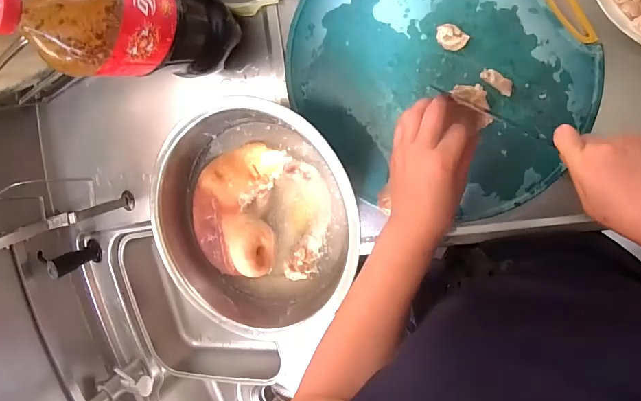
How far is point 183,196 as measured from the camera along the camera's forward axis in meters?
0.554

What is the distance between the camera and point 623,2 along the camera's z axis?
32.5cm

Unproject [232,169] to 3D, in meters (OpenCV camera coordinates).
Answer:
(-0.107, -0.038, 0.506)

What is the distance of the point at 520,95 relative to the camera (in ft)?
1.320

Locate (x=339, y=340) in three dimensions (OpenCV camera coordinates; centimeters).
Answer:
(1.5, 13.3, 38.8)

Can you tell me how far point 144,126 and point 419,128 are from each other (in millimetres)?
436

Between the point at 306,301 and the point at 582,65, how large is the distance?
43.1cm

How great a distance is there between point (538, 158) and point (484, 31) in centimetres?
15.1

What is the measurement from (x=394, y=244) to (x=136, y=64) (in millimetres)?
304

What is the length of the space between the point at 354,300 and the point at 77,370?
0.659 m

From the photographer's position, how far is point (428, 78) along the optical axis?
432 mm

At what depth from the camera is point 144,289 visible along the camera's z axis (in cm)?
73.8

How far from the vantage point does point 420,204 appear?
37.8 cm

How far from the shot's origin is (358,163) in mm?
484

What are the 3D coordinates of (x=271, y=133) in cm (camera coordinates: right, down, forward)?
(-6.0, -7.9, 49.7)

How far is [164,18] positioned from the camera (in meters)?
0.362

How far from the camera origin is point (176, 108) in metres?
0.579

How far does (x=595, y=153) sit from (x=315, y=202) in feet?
1.036
